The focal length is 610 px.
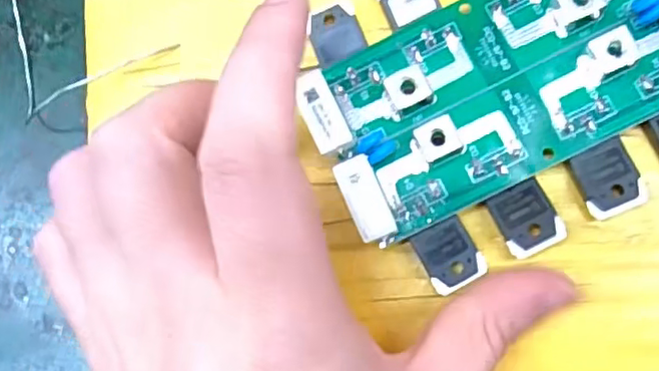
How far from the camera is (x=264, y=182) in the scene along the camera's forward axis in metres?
0.117

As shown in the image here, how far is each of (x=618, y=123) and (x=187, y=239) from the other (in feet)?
0.378

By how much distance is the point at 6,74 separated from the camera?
0.218m

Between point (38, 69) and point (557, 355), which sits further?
point (38, 69)

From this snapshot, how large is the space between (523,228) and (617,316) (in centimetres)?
3.6

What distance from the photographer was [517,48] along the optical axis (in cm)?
16.9

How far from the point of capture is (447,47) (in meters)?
0.173

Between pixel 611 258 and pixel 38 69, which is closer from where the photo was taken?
pixel 611 258

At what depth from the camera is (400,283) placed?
17.7 cm

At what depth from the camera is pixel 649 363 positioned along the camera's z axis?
162 millimetres

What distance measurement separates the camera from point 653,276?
164 millimetres

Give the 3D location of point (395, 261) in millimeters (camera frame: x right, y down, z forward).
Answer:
(20, 22, 181)

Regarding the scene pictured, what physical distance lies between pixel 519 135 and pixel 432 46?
0.035 meters

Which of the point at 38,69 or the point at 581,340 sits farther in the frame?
the point at 38,69

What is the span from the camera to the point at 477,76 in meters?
0.170

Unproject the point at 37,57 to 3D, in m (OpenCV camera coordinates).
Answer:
(-0.101, -0.044, 0.217)

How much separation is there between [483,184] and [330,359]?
7.1 cm

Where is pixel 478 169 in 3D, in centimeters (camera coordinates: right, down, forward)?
(4.1, -0.4, 16.6)

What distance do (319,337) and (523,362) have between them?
74 millimetres

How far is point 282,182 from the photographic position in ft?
0.392

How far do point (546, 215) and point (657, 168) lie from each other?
3.5 centimetres
